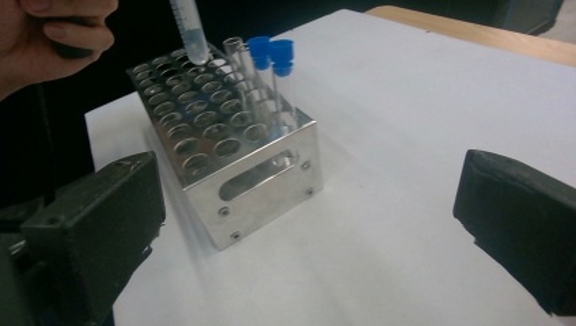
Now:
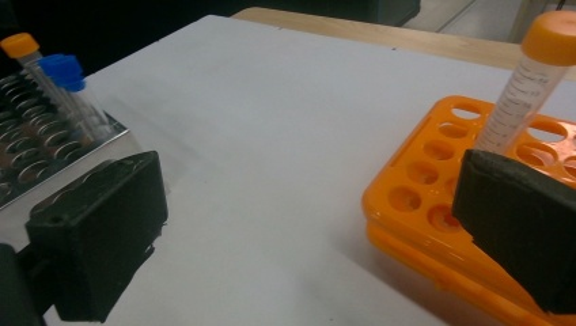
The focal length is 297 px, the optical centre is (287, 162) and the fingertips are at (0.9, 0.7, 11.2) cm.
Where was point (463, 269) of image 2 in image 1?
out of view
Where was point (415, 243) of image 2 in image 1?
out of view
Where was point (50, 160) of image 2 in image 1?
[242, 140]
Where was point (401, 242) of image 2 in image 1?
out of view
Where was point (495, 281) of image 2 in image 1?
out of view
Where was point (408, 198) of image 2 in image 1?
out of view
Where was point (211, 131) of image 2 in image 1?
[362, 132]
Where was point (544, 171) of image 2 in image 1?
out of view
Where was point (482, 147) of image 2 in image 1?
out of view
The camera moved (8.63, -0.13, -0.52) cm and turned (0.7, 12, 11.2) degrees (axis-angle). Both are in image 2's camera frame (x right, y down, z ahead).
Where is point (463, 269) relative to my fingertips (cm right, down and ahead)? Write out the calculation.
Match in image 1: out of view, so can't triangulate
Depth by eye ≈ 14.1 cm
Right of the camera = (x - centre x) · depth / focal length = (463 - 287) · 14.1 / 297 = 8.4 cm
Down from the camera = (y - centre y) · depth / focal length = (269 - 162) · 14.1 / 297 = 5.1 cm
Offset = (right, down, depth) - fingertips = (8.4, 5.1, 14.1) - (0.9, 0.7, 11.2) = (7.5, 4.4, 2.9) cm
Between the fingers? no
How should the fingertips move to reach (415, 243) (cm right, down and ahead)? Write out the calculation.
Match in image 1: out of view, so can't triangulate
Depth by eye ≈ 15.4 cm
Right of the camera = (x - centre x) · depth / focal length = (415 - 287) · 15.4 / 297 = 6.6 cm
Down from the camera = (y - centre y) · depth / focal length = (243 - 162) · 15.4 / 297 = 4.2 cm
Offset = (right, down, depth) - fingertips = (6.6, 4.2, 15.4) - (0.9, 0.7, 11.2) = (5.7, 3.5, 4.2) cm
Between the fingers? no
